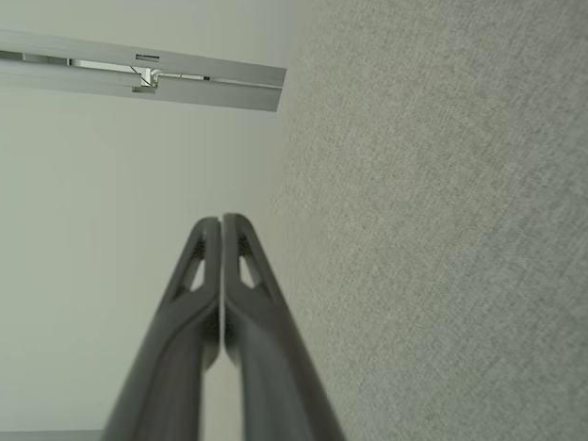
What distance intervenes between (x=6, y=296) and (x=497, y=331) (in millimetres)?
925

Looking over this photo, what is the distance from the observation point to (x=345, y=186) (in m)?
0.28

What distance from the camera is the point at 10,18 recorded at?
1.891 feet

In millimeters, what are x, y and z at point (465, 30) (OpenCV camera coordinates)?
(68, -77, 199)

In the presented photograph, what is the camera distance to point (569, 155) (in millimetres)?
158

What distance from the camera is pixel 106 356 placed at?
1026 millimetres

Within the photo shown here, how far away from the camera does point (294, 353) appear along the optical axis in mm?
71

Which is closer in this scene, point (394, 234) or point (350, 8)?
point (394, 234)

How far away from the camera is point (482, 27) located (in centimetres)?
19.1

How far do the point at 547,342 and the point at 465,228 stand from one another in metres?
0.05

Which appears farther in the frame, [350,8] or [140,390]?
[350,8]

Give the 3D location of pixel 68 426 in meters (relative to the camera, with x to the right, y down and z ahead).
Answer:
(-0.580, 0.538, 1.147)

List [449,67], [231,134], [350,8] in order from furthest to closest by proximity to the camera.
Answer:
[231,134] → [350,8] → [449,67]

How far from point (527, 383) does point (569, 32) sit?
0.11 m

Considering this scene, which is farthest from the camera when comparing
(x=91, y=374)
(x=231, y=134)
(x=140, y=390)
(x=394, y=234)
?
(x=91, y=374)

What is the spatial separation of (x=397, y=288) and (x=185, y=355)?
6.87 inches

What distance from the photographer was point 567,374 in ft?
0.53

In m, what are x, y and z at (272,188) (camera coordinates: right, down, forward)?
(-0.020, -0.029, 0.419)

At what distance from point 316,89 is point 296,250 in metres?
0.12

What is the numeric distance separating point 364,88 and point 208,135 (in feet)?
1.74

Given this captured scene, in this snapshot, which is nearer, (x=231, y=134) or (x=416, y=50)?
(x=416, y=50)

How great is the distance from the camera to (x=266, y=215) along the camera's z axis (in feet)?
1.40

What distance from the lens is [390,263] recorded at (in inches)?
9.39
